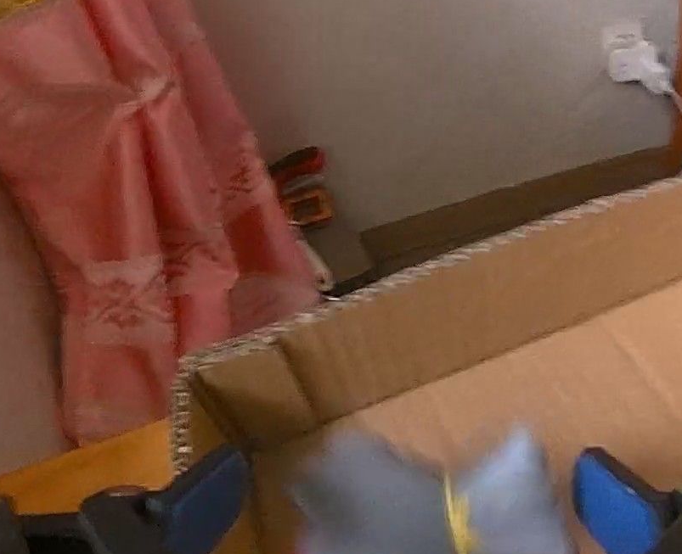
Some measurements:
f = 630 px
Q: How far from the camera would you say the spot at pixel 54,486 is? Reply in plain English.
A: Along the camera's viewing axis, the spot at pixel 54,486 is 27.6 cm out.
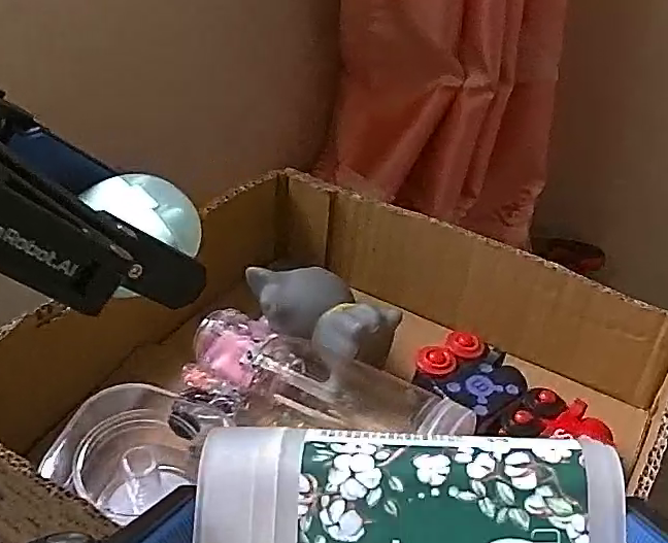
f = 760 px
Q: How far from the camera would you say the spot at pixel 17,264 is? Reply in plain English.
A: Along the camera's viewing axis, the spot at pixel 17,264 is 19.0 cm out.
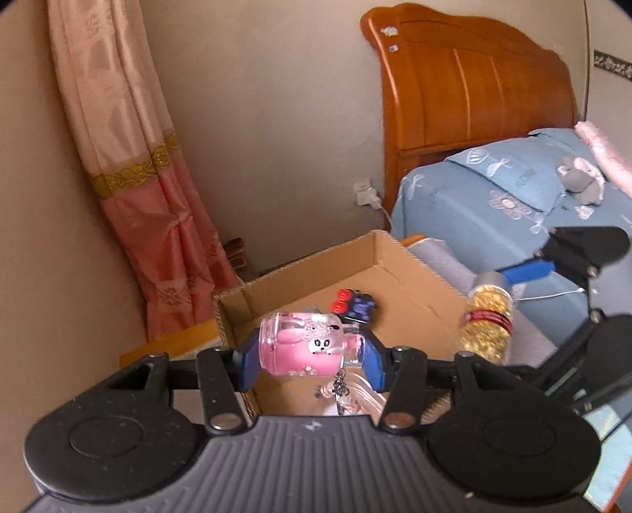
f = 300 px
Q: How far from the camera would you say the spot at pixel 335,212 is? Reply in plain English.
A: Along the camera's viewing axis, the spot at pixel 335,212 is 120.2 cm out.
